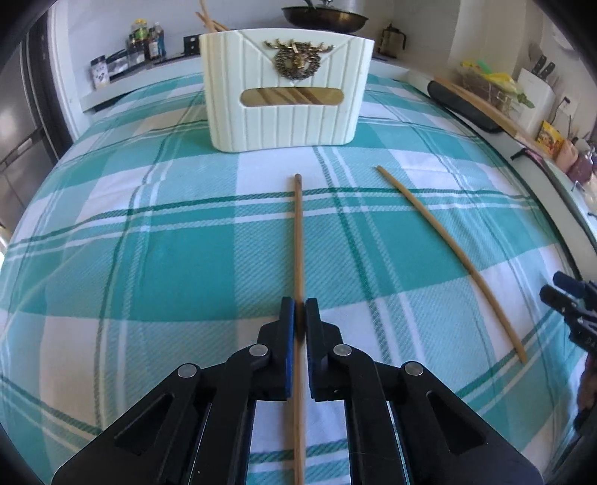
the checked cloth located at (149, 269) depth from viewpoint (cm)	13.3
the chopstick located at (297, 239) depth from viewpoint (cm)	15.4
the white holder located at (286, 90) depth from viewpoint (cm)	17.1
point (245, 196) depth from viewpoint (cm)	17.7
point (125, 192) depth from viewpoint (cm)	17.5
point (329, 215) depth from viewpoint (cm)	17.0
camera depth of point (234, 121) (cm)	18.5
